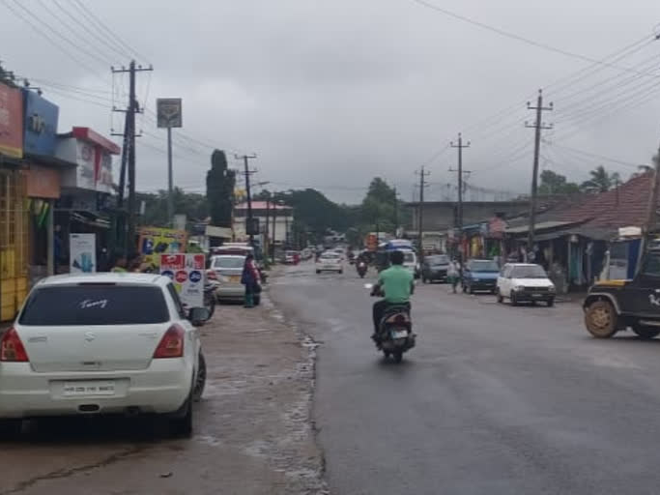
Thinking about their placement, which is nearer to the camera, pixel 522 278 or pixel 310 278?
pixel 522 278

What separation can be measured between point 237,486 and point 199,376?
4.29 metres

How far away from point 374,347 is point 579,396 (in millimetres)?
7204

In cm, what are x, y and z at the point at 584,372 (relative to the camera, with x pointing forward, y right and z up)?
(1469, 354, -174)

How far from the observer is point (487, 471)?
8.29m

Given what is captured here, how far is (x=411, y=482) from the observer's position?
7.96m

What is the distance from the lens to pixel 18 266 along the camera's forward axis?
21009 mm

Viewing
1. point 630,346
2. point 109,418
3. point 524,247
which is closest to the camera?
point 109,418

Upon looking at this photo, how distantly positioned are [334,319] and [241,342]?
698cm

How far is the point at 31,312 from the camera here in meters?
9.79

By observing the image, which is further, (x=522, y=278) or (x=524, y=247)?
(x=524, y=247)

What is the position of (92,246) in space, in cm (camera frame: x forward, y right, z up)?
(2499, -564, 3)

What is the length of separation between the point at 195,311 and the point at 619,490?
5718mm

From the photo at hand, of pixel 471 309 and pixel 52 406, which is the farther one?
pixel 471 309

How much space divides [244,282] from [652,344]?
51.4 feet

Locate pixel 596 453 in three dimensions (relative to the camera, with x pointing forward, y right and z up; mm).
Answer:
(8856, 2242, -1734)

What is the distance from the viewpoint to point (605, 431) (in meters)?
9.91

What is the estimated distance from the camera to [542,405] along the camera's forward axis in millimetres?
11630

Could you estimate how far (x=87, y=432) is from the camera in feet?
34.2

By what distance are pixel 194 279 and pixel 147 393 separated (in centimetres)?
1491

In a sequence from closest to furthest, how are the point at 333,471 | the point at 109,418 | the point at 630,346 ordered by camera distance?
1. the point at 333,471
2. the point at 109,418
3. the point at 630,346

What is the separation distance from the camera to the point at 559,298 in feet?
141

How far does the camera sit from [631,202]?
165ft
